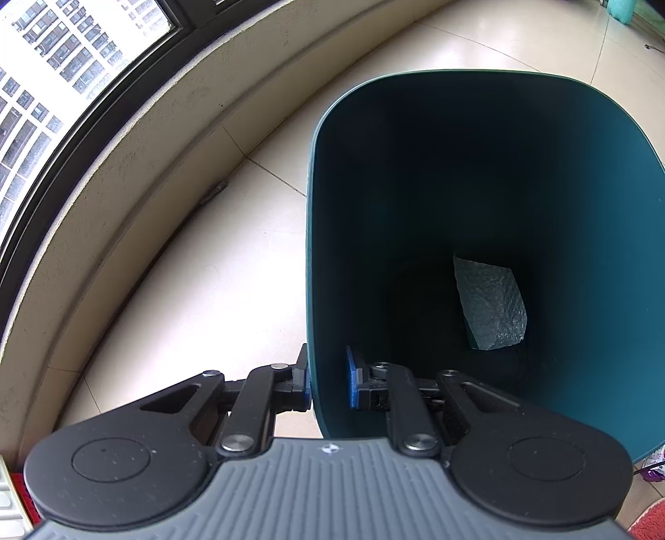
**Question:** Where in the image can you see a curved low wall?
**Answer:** (136, 175)

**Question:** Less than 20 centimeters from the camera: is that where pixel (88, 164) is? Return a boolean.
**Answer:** false

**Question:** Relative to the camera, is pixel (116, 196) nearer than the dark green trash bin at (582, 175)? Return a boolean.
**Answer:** false

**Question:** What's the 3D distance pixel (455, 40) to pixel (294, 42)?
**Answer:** Around 42.8 centimeters.

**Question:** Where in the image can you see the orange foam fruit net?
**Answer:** I don't see any orange foam fruit net in this image.

